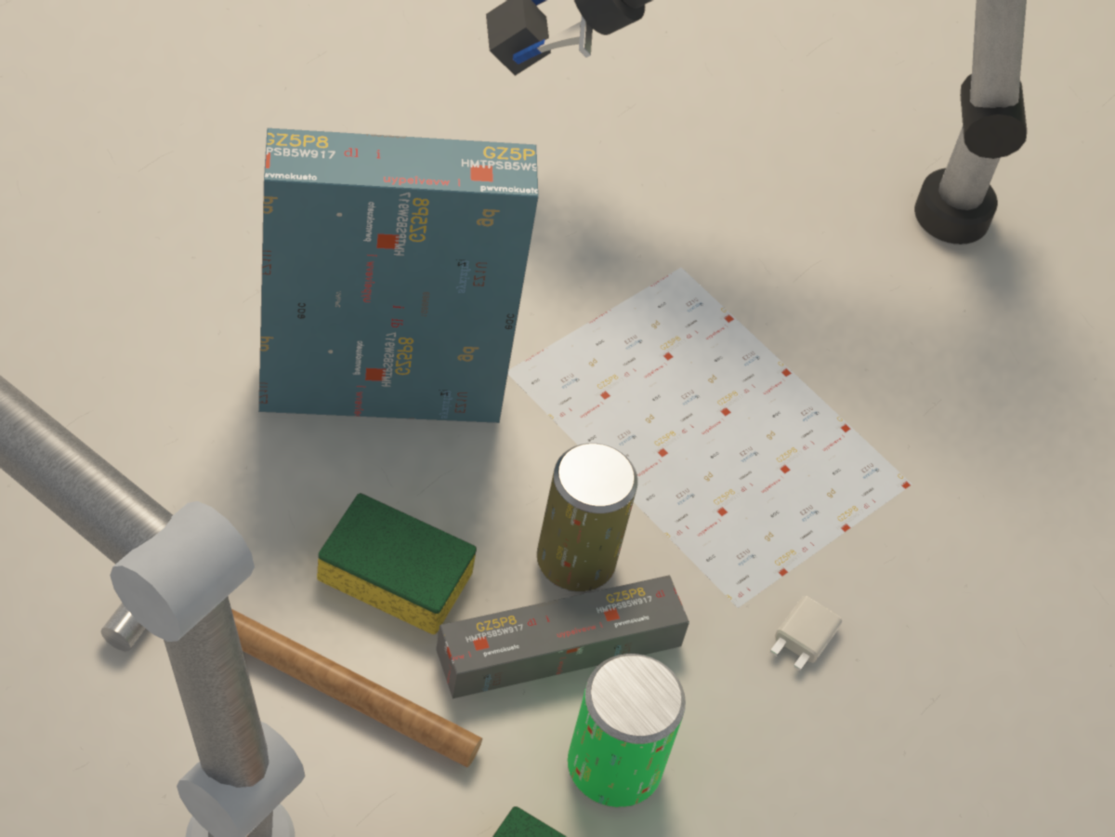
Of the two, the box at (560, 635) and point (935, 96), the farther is point (935, 96).
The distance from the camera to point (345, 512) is 1.71m.
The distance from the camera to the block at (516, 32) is 1.85m.
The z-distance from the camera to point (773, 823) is 1.63m.
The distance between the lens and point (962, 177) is 1.97m.
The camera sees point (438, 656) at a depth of 1.68m.
